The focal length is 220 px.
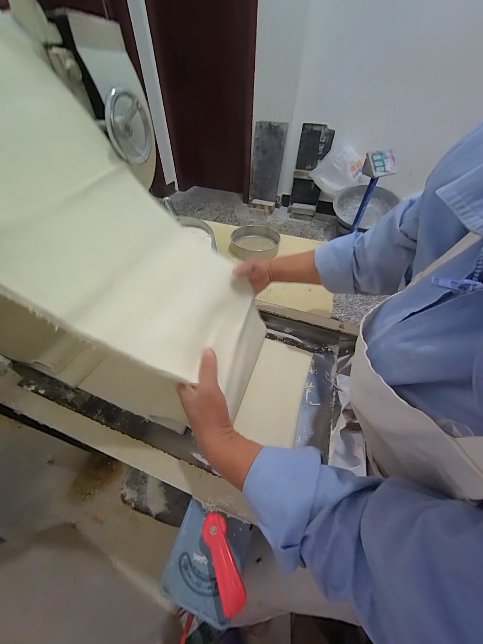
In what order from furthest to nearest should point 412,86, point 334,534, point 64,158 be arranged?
point 412,86 → point 64,158 → point 334,534

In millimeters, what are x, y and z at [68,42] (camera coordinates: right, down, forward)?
(-241, -391, 301)

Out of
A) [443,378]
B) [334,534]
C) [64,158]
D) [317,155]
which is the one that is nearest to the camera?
[443,378]

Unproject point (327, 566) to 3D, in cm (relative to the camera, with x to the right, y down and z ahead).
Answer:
(7.0, 20.1, 17.7)

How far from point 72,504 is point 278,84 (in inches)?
109.93

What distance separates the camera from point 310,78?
1.651m

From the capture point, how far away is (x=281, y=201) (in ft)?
7.912

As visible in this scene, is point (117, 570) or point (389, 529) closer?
point (389, 529)

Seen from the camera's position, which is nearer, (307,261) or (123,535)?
(307,261)

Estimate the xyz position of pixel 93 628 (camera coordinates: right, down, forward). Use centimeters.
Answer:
(-30.6, 63.4, 44.6)

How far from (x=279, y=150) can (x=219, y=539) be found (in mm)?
2643

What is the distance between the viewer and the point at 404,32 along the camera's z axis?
140.0cm

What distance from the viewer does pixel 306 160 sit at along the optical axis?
2.162 metres

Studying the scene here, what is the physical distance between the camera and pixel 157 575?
60.4 cm

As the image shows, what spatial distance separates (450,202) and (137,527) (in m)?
1.083

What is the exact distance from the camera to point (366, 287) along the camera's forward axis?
38.2 cm

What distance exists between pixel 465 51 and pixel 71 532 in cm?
325.9

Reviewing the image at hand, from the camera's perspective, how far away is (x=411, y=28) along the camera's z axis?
1.385 m

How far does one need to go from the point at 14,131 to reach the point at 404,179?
9.153 ft

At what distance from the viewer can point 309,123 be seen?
1915 mm

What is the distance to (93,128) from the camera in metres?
0.322

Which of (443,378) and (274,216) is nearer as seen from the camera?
(443,378)

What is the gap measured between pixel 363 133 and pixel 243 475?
8.822ft
